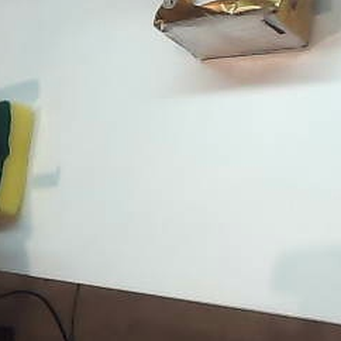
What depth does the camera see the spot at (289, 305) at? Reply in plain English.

The picture puts the spot at (289, 305) at a depth of 38.5 centimetres.

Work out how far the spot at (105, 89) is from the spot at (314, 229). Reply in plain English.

The segment joining the spot at (105, 89) and the spot at (314, 229) has a length of 25.5 centimetres.

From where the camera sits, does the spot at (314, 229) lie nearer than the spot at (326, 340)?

yes

